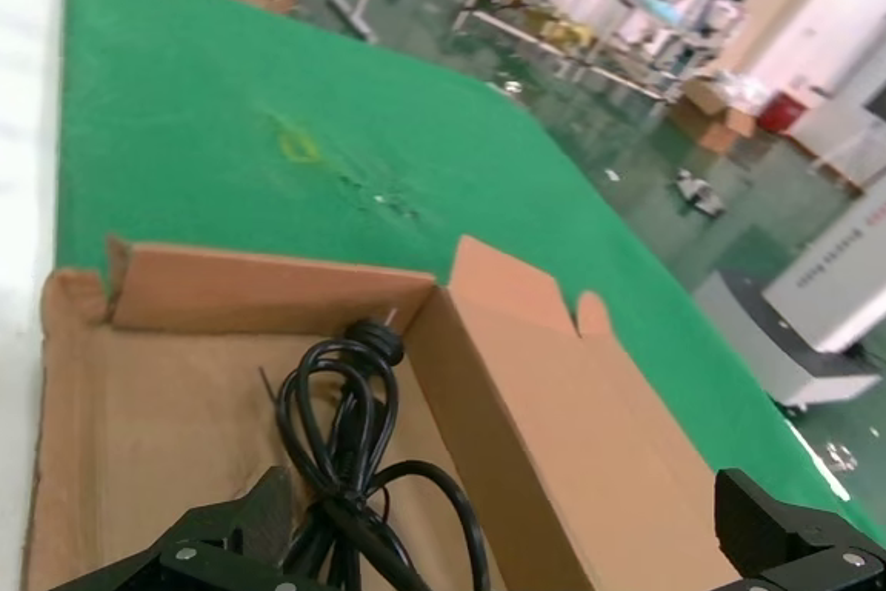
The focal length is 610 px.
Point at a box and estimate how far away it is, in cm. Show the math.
Location: (703, 114)
Edges: (681, 98), (737, 139)
Size in the image = sqrt((737 - 681)^2 + (139 - 98)^2) = 69 px
Actual size: about 57.9 cm
Distance from the camera = focal length * actual size / size in the image = 610 * 57.9 / 69 = 511.9 cm
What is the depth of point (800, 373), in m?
1.960
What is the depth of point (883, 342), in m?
3.440
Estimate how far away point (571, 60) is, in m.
4.657
